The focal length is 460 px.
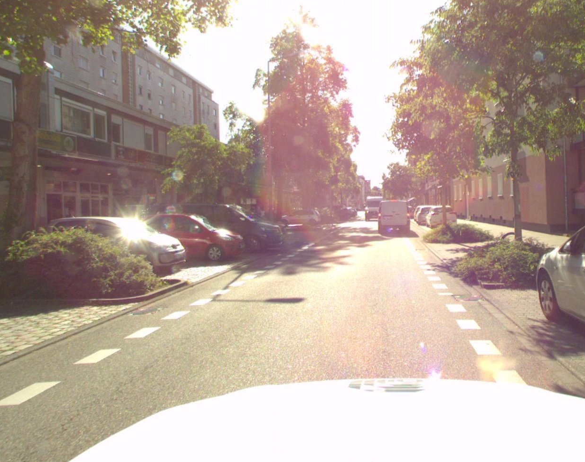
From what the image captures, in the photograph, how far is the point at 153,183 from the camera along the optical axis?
26.4 metres

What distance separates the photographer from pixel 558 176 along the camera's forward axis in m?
18.6

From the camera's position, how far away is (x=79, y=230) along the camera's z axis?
10.6 m

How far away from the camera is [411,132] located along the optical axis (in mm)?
17218

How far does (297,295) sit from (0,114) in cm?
1592

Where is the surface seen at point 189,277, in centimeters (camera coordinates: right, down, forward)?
(-239, 110, 1213)

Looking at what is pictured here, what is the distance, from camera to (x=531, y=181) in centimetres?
2077

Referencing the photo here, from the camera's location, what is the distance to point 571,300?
494 centimetres

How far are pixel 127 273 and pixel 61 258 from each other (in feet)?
3.81

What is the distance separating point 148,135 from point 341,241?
15001 mm

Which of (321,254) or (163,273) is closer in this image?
(163,273)

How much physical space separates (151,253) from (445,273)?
24.5 ft

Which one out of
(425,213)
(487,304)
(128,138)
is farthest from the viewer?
(425,213)

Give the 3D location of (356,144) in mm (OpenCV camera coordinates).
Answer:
(10305, -13266, 70555)

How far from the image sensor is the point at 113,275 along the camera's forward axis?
10.0m

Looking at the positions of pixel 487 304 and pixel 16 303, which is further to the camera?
pixel 16 303

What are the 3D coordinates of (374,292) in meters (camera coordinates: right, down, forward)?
(1.52, 1.10, 8.26)

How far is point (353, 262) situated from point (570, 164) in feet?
39.9

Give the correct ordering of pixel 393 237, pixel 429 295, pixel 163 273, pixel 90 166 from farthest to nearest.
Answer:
1. pixel 393 237
2. pixel 90 166
3. pixel 163 273
4. pixel 429 295

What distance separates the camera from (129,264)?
35.3ft

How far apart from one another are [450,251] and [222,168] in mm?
11341

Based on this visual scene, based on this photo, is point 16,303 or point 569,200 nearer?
point 16,303

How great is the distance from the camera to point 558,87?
299 inches
